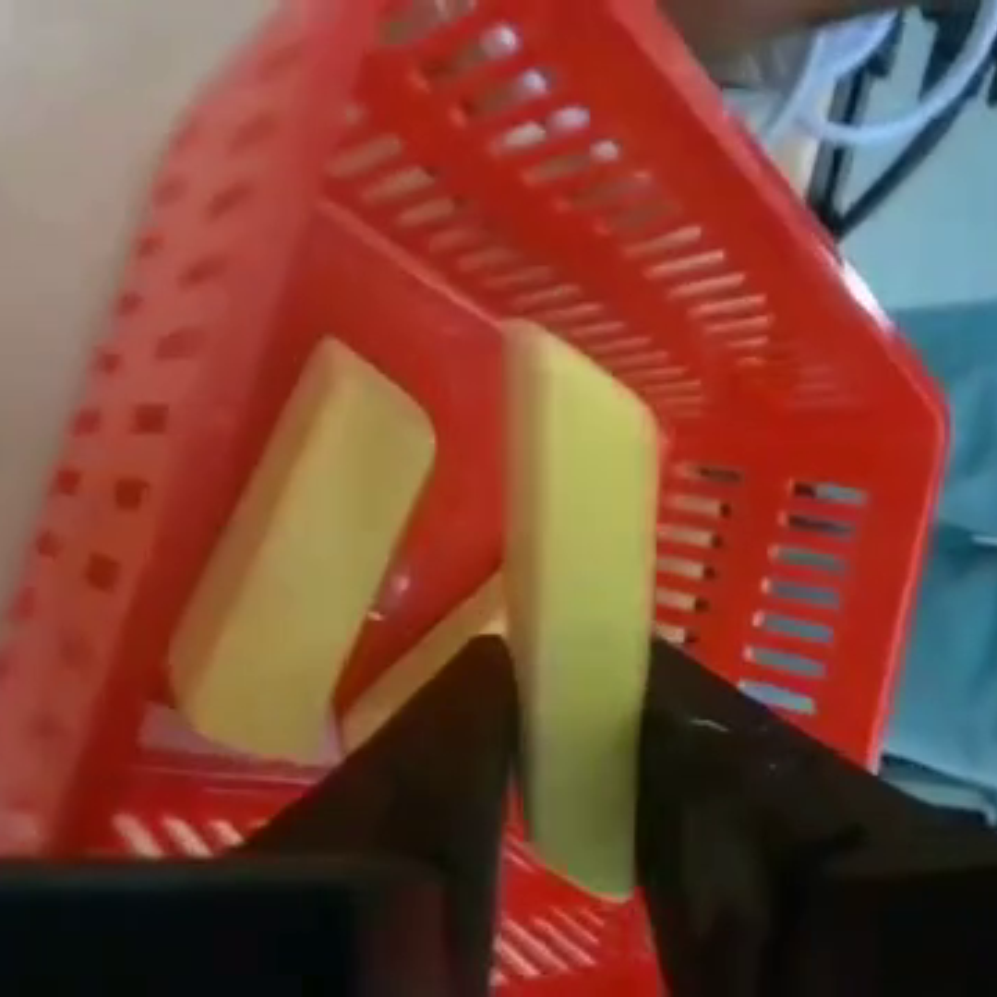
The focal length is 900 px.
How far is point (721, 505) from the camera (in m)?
0.20
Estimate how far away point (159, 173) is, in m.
0.12
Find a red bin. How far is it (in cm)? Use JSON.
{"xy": [757, 416], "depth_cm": 19.3}
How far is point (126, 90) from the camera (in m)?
0.12
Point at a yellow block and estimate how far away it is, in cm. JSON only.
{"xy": [580, 624], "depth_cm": 8.3}
